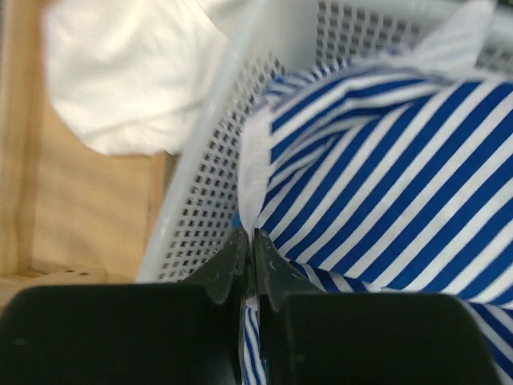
(1) Viewed in portrait after an anticlockwise quarter-turn, does the wooden tray at <78, 206> lie toward the top or bottom?
Solution: bottom
(2) Is the right half of the image free of the part of the wooden tray at <78, 206>?
Solution: yes
